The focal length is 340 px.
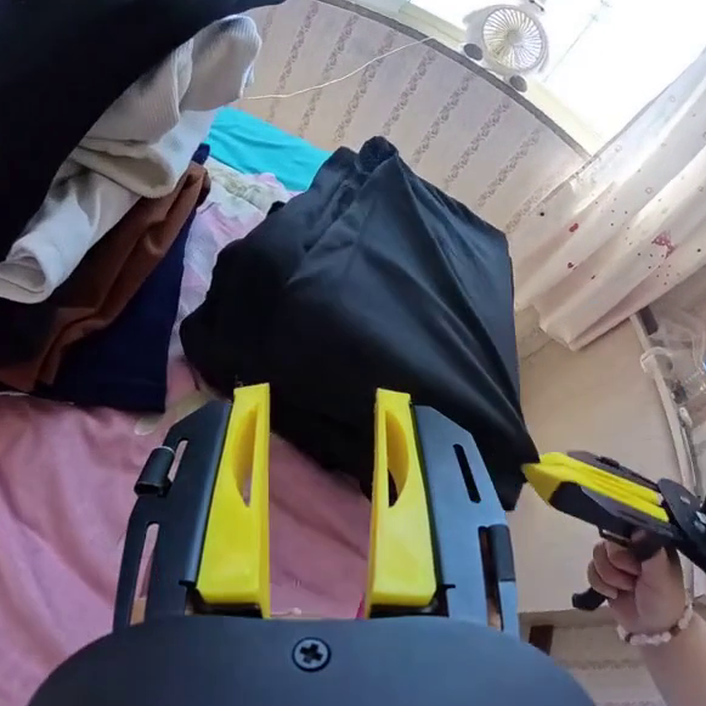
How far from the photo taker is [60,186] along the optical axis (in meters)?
0.141

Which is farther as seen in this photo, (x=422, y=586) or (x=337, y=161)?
(x=337, y=161)

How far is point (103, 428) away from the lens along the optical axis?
0.204 meters

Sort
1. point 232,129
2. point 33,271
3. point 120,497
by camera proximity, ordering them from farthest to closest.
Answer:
1. point 232,129
2. point 120,497
3. point 33,271

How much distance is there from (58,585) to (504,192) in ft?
4.548

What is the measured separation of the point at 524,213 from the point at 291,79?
0.927 meters

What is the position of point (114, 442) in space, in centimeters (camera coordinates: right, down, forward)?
(-17.2, 6.2, 20.4)

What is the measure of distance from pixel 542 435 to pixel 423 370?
122.3 cm

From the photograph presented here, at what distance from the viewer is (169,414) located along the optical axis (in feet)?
0.770

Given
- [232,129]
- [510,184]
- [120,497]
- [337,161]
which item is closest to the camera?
[120,497]

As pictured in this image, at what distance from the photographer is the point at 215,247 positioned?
0.358 meters

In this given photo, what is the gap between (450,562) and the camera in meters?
0.064

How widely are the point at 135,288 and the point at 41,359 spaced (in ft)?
0.273

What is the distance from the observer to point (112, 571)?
0.151 m

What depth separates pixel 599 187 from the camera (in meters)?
0.870

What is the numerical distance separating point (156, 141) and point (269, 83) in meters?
1.140

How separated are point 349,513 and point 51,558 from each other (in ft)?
0.751

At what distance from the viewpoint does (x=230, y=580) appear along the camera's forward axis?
56 mm

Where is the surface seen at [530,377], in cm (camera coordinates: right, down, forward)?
(80.6, 9.6, 143.9)

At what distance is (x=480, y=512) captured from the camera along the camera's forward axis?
75 mm

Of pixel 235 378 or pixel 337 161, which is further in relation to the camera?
pixel 337 161

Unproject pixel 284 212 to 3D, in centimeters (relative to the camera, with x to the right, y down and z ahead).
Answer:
(-5.5, -11.9, 27.1)

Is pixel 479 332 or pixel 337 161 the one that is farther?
pixel 337 161
